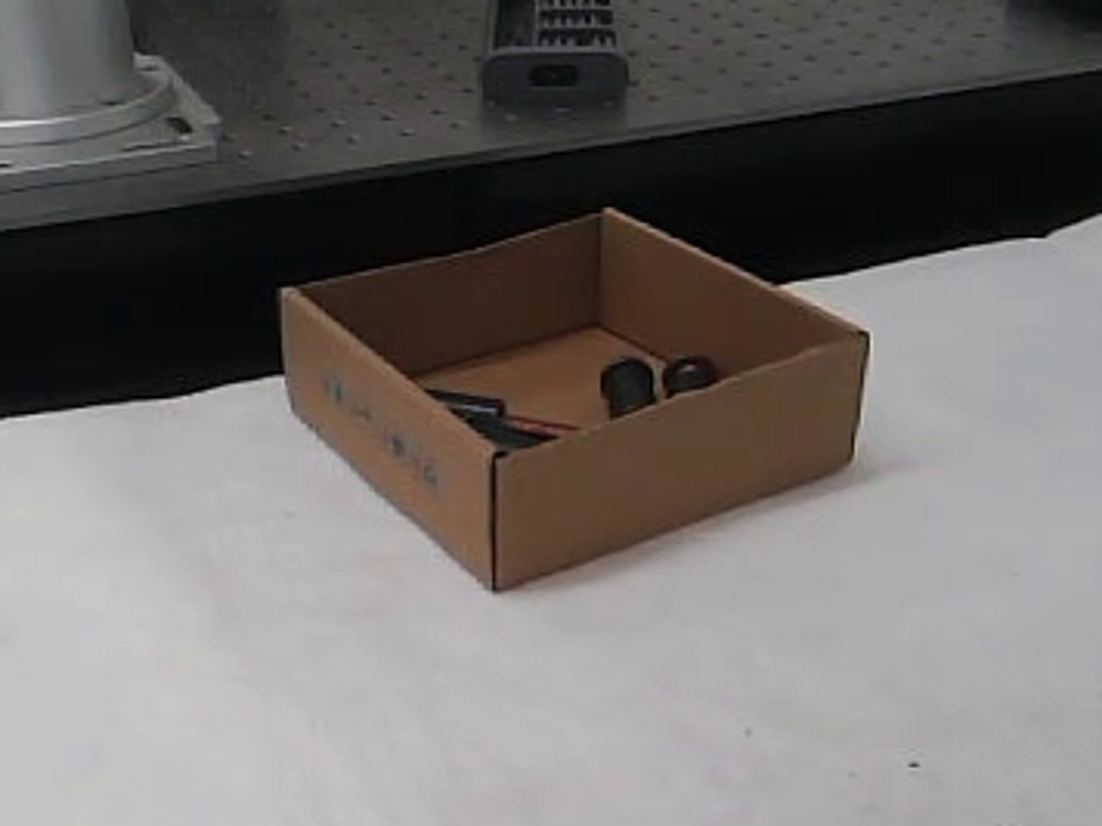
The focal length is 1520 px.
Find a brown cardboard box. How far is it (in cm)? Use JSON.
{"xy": [524, 320], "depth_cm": 61.5}
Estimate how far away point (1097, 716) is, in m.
0.420
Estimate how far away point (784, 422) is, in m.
0.506
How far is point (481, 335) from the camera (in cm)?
60.7
